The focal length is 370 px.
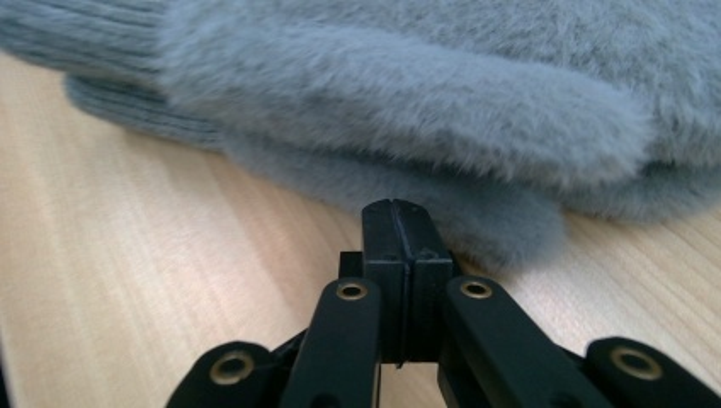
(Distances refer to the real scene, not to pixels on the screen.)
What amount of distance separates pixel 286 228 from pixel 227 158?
0.127 ft

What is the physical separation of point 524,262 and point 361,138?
0.056 meters

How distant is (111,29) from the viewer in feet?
0.387

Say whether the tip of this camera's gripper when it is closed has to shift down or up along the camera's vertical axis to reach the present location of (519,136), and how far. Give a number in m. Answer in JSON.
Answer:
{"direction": "up", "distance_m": 0.024}

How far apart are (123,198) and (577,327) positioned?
16.2 cm

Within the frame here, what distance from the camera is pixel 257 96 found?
108mm

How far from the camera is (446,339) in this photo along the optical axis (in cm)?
7.3

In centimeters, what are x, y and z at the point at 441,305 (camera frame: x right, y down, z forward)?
(1.6, 2.0, 7.2)

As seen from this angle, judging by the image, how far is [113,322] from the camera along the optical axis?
4.62 inches

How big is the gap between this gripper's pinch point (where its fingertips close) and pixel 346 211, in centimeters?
1.5

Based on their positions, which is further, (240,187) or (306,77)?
(240,187)

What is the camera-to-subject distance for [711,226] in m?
0.126

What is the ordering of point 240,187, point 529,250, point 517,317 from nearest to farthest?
point 517,317, point 529,250, point 240,187

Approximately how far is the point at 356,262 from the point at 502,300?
0.035 meters

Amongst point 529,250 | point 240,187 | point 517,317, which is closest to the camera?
point 517,317

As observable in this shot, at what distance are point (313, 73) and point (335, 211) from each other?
4.3 centimetres

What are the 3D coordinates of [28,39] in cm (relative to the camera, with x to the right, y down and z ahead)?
(-10.2, -5.0, 11.3)

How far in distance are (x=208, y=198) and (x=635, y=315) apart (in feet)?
0.485

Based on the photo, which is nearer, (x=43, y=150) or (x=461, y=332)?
(x=461, y=332)

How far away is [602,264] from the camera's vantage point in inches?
4.79

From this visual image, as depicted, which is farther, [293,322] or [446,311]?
[293,322]

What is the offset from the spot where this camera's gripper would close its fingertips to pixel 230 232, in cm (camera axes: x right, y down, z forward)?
(-5.4, 0.3, 1.7)

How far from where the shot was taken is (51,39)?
11.8 cm

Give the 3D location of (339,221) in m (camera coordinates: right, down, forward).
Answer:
(-0.007, 0.006, 0.120)

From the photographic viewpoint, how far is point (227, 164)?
5.57 inches

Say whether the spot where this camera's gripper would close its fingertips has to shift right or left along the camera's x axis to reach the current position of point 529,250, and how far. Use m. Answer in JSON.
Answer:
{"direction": "right", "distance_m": 0.037}

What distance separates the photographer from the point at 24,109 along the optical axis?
0.514 feet
